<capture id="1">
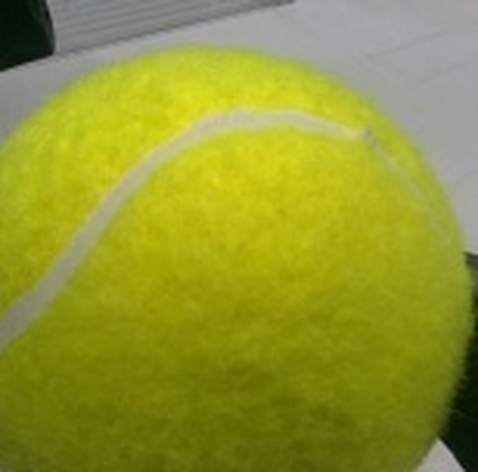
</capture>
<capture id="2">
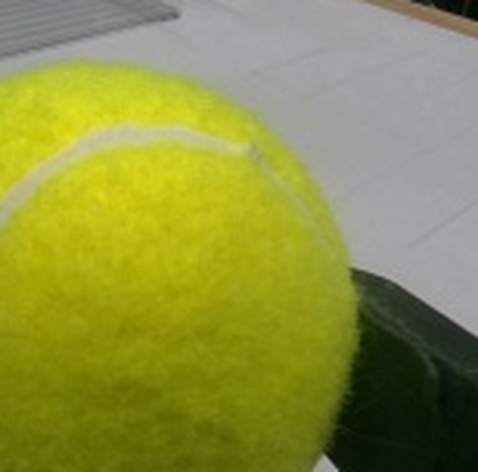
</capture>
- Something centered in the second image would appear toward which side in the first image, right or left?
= right
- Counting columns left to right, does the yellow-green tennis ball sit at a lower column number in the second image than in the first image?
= yes
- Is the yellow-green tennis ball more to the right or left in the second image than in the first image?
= left
